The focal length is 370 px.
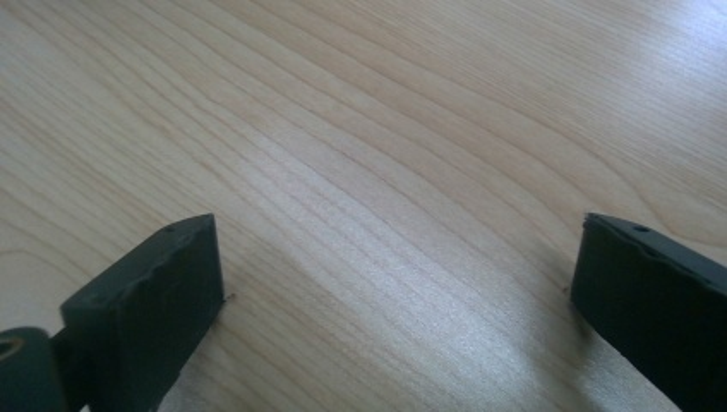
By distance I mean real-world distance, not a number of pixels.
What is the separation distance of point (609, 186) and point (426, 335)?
0.237ft

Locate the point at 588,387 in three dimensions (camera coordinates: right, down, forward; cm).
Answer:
(5.4, 4.3, 8.8)

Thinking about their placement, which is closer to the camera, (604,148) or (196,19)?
(604,148)

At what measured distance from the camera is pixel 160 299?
0.062m

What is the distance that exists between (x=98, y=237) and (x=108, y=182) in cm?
1.8

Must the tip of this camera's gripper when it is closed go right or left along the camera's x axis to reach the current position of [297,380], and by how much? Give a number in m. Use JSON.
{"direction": "left", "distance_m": 0.024}

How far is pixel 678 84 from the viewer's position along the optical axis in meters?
0.130

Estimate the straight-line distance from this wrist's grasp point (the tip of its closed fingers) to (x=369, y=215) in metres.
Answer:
0.009

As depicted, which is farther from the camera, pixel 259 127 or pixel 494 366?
pixel 259 127

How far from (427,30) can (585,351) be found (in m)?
0.120

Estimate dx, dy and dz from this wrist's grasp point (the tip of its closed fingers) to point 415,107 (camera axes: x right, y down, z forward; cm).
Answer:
(0.9, -4.0, 1.4)

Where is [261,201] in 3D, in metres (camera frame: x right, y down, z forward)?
(-0.030, -0.001, 0.110)

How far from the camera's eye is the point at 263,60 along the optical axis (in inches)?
5.38

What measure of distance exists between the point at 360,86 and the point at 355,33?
2.8 centimetres

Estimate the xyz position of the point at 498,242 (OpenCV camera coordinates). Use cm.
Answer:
(3.8, 1.0, 10.4)

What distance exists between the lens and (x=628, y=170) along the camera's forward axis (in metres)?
0.114

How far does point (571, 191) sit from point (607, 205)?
11mm

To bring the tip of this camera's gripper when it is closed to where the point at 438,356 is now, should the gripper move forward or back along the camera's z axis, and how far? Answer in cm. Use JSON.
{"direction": "back", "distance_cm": 2.1}

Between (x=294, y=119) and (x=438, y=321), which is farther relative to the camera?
(x=294, y=119)

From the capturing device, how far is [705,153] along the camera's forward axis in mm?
117

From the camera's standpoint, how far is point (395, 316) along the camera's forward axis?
9.5 centimetres

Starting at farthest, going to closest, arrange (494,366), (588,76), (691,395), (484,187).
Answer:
(588,76) → (484,187) → (494,366) → (691,395)

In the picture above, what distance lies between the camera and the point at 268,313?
0.096 metres

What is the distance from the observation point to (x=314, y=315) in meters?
0.096

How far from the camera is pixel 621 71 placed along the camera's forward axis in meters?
0.133

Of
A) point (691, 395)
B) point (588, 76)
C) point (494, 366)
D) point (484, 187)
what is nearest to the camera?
point (691, 395)

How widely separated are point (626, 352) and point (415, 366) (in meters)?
0.044
